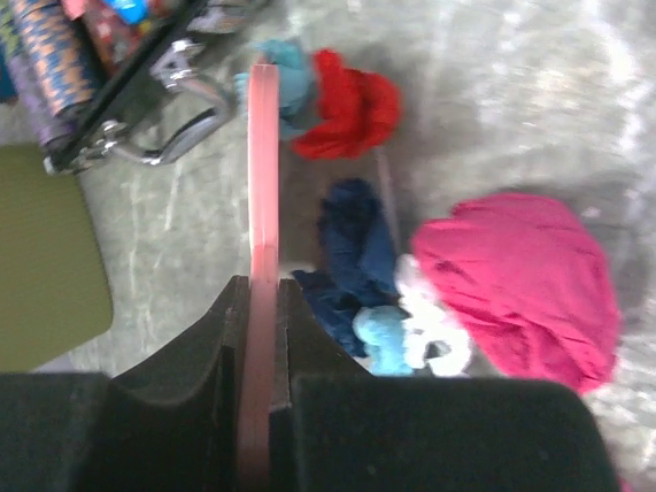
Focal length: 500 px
Moving the pink dustpan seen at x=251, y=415 over to the pink wad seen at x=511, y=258 requires a horizontal shift in the frame to the right.
toward the pink wad, the camera-relative depth direction for the pink dustpan: farther
The way the pink wad must go, vertically in the frame, to land at the pink dustpan is down.
